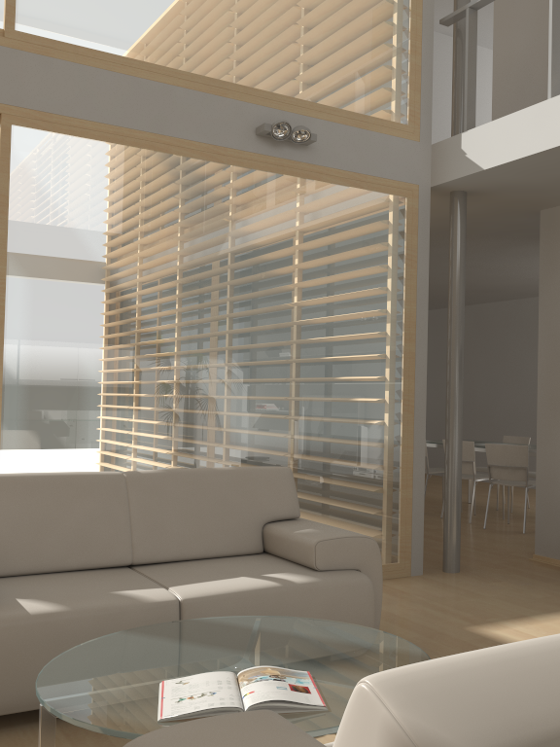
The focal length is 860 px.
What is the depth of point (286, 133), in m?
5.26
